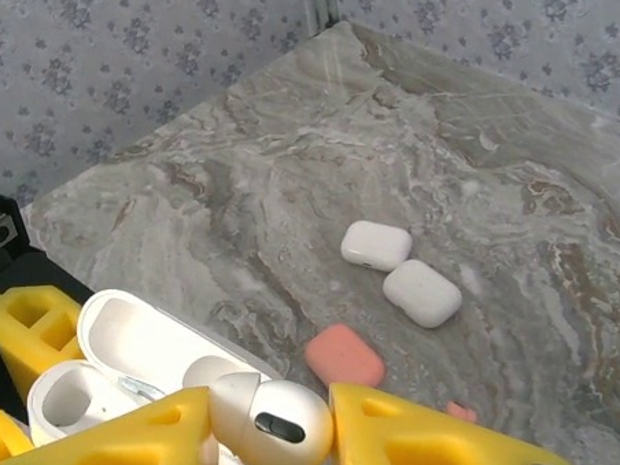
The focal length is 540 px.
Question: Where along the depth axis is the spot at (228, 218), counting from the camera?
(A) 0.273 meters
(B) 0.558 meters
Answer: (B)

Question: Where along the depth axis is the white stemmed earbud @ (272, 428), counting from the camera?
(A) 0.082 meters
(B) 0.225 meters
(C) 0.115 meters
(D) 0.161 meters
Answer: (A)

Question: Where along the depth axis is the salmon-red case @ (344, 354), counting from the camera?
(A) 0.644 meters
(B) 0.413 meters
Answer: (B)

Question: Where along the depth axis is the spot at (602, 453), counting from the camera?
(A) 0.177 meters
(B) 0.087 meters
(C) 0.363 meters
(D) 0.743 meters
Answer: (C)

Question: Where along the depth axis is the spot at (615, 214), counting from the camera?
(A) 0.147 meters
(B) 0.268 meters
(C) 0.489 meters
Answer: (C)

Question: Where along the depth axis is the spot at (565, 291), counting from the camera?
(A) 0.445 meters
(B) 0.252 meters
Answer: (A)

